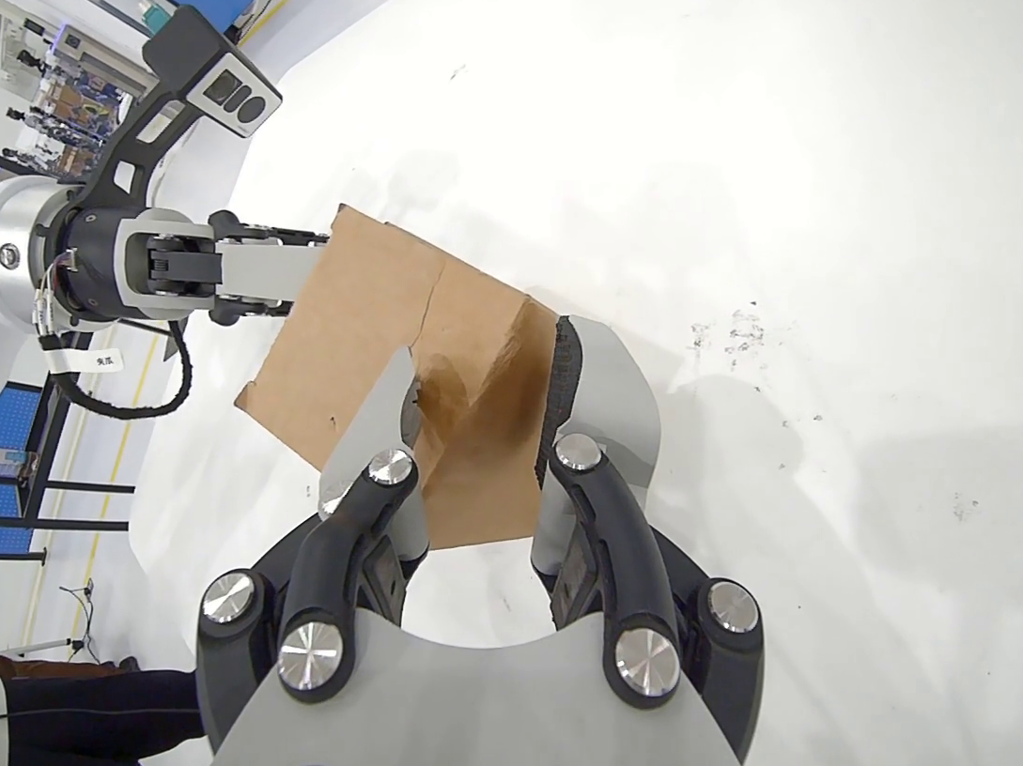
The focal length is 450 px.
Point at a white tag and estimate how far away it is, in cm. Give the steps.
Location: (105, 360)
Edges: (47, 361), (122, 359)
Size in the image = √((122 − 47)² + (361 − 359)²) = 75 px
True size ≈ 3.1 cm
Distance from the camera = focal length × true size / size in the image = 450 × 3.1 / 75 = 18.6 cm
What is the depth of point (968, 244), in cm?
11.7
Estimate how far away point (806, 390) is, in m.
0.13
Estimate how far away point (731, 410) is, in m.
0.15
